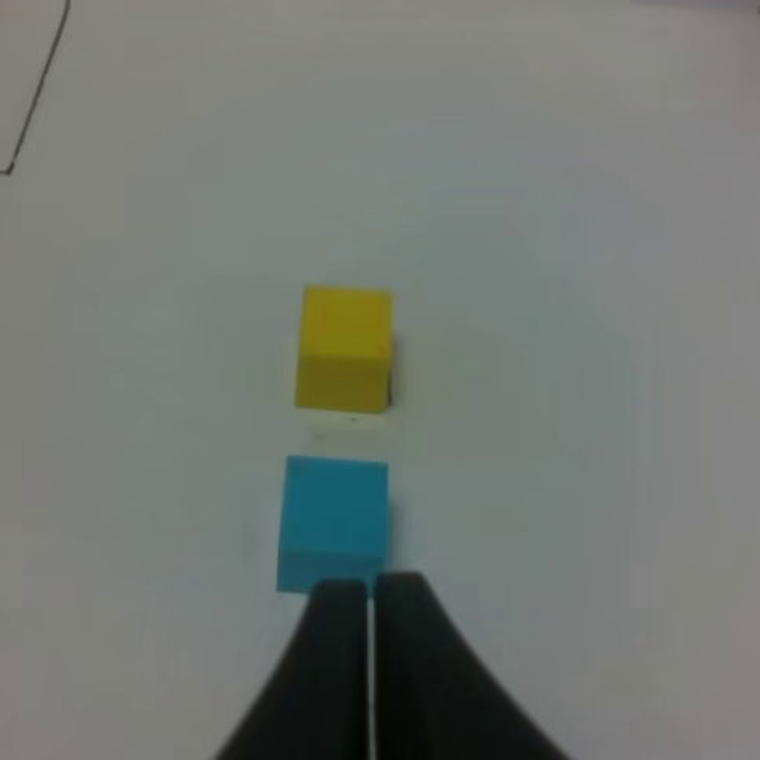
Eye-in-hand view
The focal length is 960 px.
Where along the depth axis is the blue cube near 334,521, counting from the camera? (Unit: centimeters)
35.5

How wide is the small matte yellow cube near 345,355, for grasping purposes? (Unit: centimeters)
3.9

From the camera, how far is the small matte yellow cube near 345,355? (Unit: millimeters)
402

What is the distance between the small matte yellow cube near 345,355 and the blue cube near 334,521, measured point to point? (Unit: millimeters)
79

